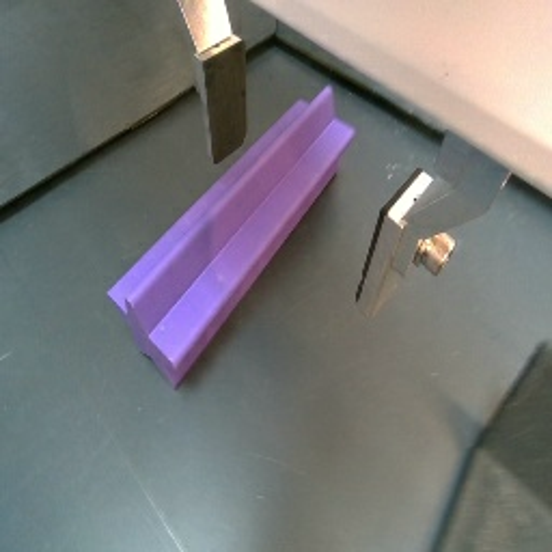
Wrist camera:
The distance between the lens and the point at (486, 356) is 16.6 cm.
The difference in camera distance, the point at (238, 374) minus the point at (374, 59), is 8.9 cm.
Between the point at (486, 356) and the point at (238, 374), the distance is 12.2 cm.
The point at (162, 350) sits 13.3 cm from the camera.
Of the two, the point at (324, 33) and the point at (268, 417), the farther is the point at (268, 417).
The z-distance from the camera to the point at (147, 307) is 13.2 cm.
